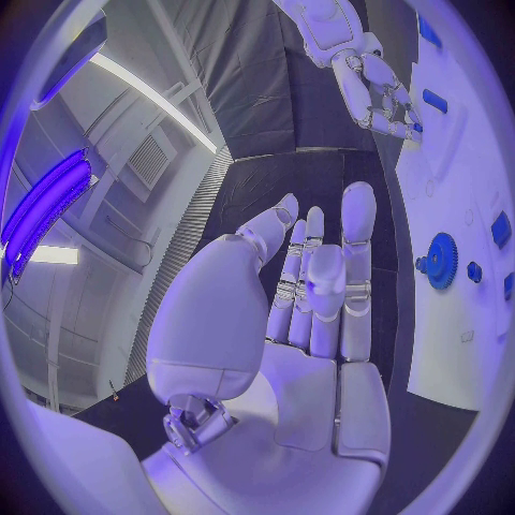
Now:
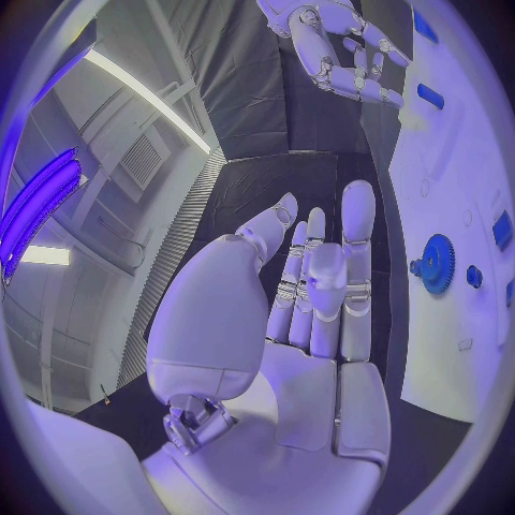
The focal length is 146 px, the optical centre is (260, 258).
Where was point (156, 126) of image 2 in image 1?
[162, 126]
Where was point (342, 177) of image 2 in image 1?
[349, 175]
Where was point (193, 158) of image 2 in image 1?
[200, 157]
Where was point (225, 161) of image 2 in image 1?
[232, 160]
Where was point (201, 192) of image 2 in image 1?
[208, 191]
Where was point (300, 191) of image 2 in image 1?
[307, 190]
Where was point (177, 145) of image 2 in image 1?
[183, 145]
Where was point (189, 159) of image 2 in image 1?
[195, 158]
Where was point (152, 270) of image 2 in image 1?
[160, 269]
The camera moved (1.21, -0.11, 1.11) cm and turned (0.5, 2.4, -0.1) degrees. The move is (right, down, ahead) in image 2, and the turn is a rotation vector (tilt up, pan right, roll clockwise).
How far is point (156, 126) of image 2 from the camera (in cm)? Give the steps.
Match in image 1: (162, 126)
Lens distortion: too large to triangulate
Depth ≈ 136.0 cm
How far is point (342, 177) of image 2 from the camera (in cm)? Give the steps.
Match in image 1: (349, 175)
Lens distortion: too large to triangulate
Depth ≈ 88.4 cm
